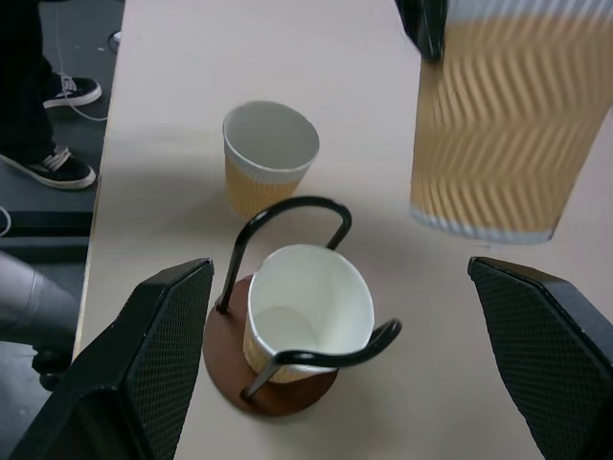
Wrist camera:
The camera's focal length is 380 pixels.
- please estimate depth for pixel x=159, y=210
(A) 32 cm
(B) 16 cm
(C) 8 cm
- A
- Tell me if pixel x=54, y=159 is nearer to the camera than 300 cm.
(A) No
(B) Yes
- B
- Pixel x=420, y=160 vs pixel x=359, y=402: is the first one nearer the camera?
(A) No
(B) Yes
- B
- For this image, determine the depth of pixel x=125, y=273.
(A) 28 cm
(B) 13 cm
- A
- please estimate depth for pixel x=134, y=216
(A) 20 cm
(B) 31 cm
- B
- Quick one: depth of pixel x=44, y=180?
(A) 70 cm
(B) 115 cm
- B
